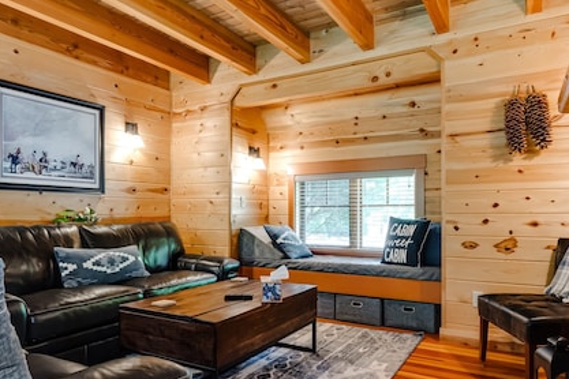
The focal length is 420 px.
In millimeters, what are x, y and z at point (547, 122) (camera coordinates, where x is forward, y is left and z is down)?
(2916, -1770, -443)

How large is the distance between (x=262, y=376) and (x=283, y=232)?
7.23 feet

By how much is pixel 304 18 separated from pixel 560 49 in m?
1.93

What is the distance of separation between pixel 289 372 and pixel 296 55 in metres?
2.71

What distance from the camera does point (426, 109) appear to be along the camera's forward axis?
4.33 m

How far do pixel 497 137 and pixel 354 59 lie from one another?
1376mm

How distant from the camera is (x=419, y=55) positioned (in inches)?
140

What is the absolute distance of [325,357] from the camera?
2.74 meters

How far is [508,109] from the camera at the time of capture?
3020 millimetres

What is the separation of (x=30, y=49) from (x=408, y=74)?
3079mm

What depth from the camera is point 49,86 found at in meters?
3.54

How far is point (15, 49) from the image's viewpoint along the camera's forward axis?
3.33 m

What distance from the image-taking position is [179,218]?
4625 mm

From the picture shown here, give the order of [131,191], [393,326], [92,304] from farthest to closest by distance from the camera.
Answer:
[131,191] → [393,326] → [92,304]

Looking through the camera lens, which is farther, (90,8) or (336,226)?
(336,226)

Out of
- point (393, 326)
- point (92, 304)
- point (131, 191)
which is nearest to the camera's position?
point (92, 304)

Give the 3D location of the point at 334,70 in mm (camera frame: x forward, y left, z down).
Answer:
(3942, -456, -1073)

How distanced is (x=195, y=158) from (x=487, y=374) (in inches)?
132

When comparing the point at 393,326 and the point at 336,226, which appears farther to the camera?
the point at 336,226

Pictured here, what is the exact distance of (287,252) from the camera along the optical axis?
432 centimetres

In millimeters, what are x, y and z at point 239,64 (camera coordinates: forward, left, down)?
(4111, 434, -1177)

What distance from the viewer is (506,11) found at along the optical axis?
3.16m

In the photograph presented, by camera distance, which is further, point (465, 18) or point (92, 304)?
point (465, 18)
